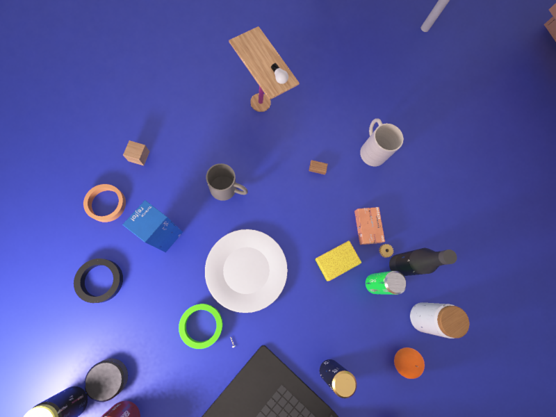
### So how far away from us is the mug at (385, 140) in this picture? Reply in plain English.
From the lens, the mug at (385, 140) is about 95.6 cm away.

### what depth is the can at (105, 379) at
Reply in plain English.
The distance between the lens and the can at (105, 379) is 74.3 cm.

### How much distance separates the camera from the point at (479, 378)? Reply in plain English.
The camera sees the point at (479, 378) at a depth of 85.6 cm.

